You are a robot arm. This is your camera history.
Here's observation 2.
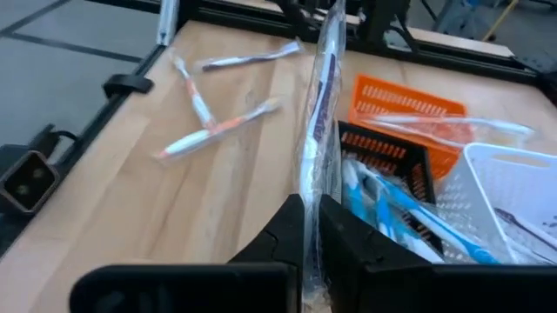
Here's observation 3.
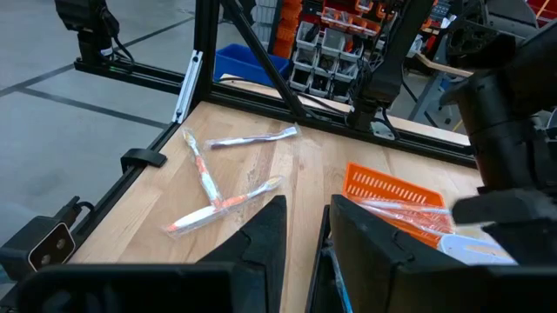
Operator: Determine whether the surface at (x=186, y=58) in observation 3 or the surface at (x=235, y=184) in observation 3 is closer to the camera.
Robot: surface at (x=235, y=184) in observation 3
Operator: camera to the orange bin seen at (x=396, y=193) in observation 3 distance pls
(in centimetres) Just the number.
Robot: 43.7
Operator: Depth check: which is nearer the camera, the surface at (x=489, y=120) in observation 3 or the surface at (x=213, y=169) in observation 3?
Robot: surface at (x=489, y=120) in observation 3
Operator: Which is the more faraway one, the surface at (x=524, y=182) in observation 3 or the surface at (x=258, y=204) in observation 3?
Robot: surface at (x=258, y=204) in observation 3
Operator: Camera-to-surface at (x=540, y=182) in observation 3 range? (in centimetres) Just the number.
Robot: 22.5
